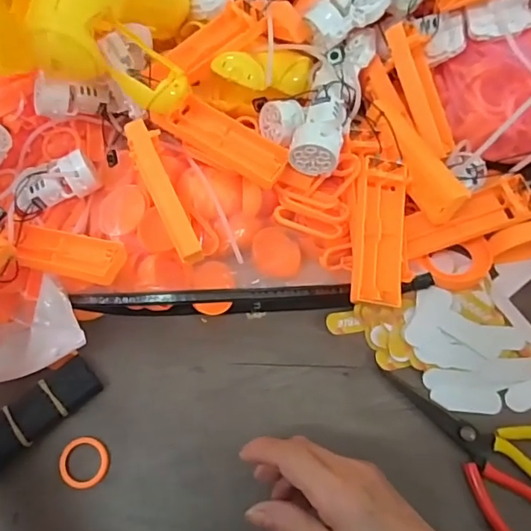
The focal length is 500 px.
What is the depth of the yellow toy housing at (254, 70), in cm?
39.9
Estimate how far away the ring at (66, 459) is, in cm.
36.7
